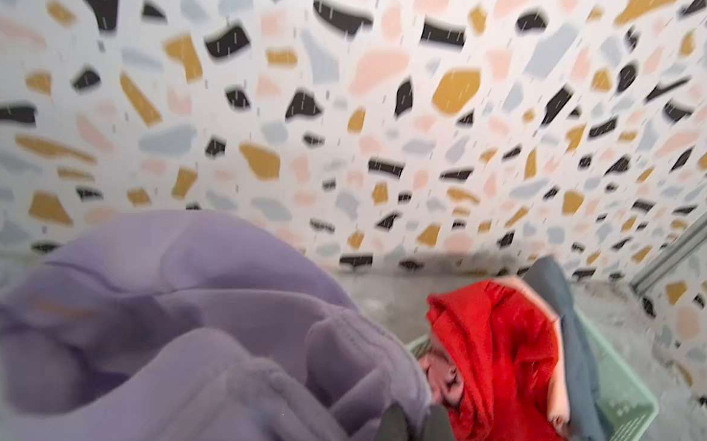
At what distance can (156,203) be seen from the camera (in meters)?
0.557

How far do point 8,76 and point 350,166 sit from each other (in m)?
0.336

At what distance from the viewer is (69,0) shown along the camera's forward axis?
380 millimetres

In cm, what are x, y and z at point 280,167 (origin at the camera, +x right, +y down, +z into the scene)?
(-8.7, -6.3, 53.5)

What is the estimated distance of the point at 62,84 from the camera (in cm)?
43.4

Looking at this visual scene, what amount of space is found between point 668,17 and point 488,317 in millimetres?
408

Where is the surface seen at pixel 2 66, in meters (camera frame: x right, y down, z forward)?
(-0.308, -0.132, 0.417)

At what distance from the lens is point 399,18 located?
1.333ft

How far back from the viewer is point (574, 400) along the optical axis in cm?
47.7

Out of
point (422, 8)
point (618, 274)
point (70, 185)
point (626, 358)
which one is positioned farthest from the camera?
point (618, 274)

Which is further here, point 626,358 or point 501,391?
point 626,358

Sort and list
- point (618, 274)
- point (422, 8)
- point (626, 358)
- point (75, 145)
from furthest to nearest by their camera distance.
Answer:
point (618, 274), point (626, 358), point (75, 145), point (422, 8)

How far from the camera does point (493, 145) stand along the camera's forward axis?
0.541 meters

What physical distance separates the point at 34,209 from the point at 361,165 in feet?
1.255

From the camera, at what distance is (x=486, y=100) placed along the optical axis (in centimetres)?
48.6

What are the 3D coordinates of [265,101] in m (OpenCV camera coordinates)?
(-0.093, -0.124, 0.465)

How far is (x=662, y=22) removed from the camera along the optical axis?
42.0cm

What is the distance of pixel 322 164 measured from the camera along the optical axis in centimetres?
53.7

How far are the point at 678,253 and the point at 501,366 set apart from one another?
0.560 m

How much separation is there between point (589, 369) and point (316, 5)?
551 mm

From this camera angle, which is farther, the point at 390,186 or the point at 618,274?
the point at 618,274

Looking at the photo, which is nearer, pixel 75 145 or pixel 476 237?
pixel 75 145

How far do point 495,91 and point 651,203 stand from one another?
43.2 centimetres
